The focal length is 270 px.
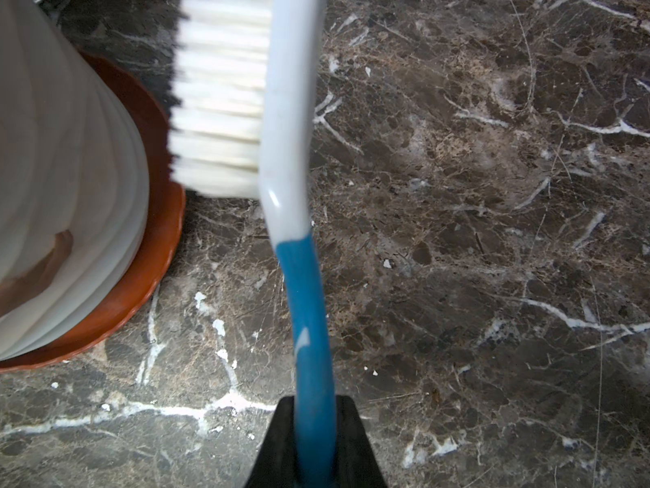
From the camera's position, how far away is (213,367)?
196mm

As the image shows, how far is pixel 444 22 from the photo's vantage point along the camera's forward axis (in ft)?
0.82

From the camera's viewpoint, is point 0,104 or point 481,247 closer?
point 0,104

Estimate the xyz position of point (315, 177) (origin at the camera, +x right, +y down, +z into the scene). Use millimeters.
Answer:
(-8, -50, 225)

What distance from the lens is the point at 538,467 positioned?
0.690 feet

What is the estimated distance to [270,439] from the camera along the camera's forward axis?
6.9 centimetres

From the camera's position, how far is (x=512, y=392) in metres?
0.22

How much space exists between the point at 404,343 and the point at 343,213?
105 millimetres

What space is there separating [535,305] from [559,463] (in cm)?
11.0

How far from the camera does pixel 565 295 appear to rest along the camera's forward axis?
0.759 feet

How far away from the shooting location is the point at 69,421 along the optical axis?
18.1cm

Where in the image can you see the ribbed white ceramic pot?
(31, 147)

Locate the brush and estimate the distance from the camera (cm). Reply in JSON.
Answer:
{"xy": [308, 312], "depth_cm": 7.1}

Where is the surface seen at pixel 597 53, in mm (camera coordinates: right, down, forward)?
(241, -158, 259)

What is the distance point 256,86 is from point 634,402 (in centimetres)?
33.9

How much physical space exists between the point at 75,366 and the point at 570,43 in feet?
1.56

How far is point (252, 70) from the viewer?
0.07m

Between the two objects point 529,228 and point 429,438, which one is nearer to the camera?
point 429,438
